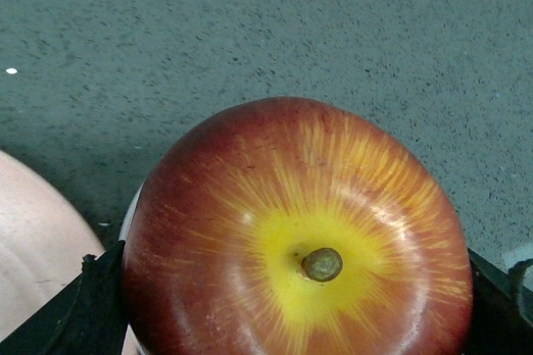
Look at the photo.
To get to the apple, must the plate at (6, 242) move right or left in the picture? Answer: Right
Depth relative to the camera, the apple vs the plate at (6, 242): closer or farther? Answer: Closer
